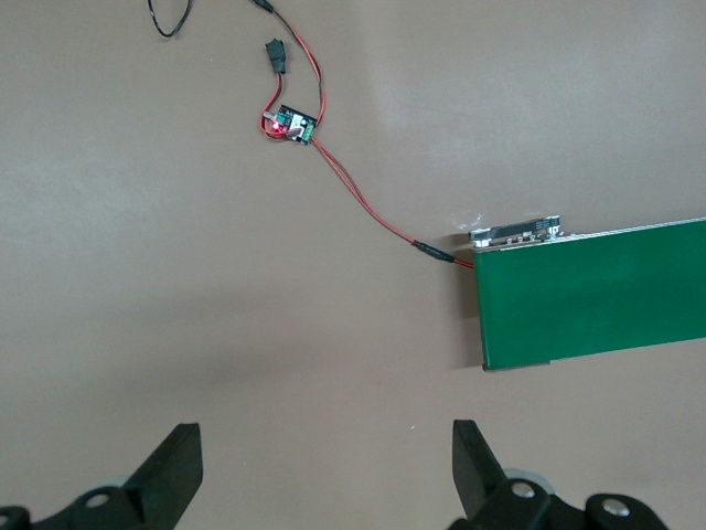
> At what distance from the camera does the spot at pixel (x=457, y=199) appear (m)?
About 0.567 m.
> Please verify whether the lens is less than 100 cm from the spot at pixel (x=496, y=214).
Yes.
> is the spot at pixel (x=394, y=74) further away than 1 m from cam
No.
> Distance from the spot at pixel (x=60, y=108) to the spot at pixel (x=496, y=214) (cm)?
About 58.2 cm.
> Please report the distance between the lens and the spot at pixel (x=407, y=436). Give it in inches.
About 24.4 in.
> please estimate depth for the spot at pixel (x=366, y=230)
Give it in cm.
About 57.2 cm.
